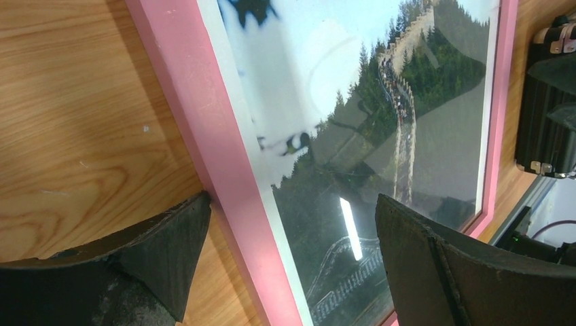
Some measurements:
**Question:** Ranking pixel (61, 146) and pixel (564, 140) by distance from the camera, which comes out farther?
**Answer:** pixel (564, 140)

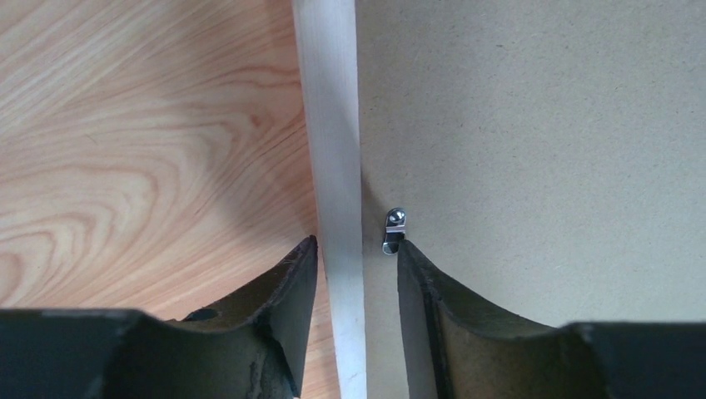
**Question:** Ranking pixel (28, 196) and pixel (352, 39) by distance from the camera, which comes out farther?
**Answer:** pixel (28, 196)

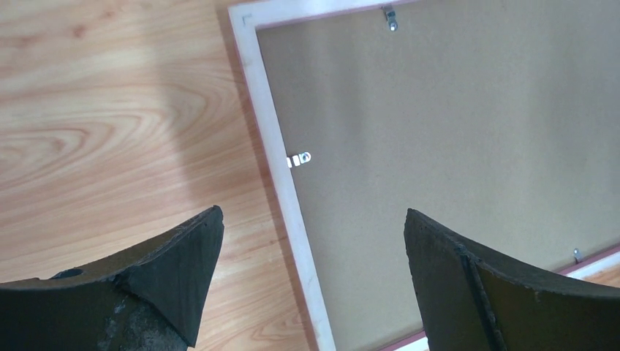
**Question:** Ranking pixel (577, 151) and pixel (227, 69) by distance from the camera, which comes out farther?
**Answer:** pixel (577, 151)

